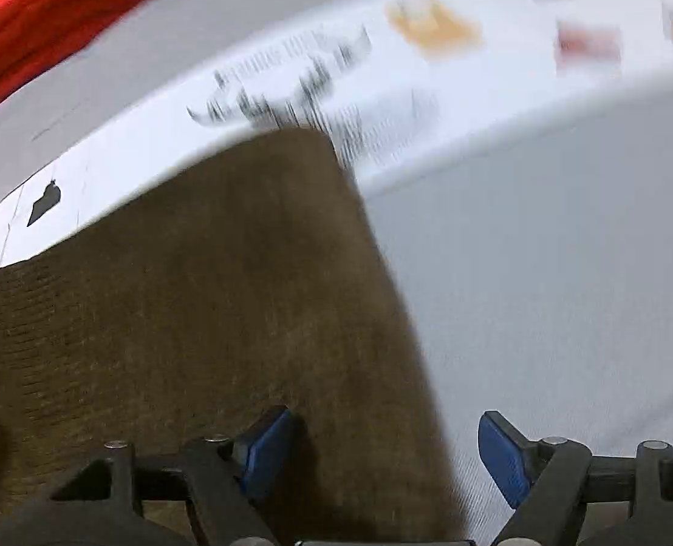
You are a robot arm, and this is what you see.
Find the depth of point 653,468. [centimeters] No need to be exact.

Close to 7 cm.

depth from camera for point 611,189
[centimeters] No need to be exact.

Point 611,189 sits about 24 cm away.

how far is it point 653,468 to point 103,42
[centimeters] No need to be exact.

Around 98 cm.

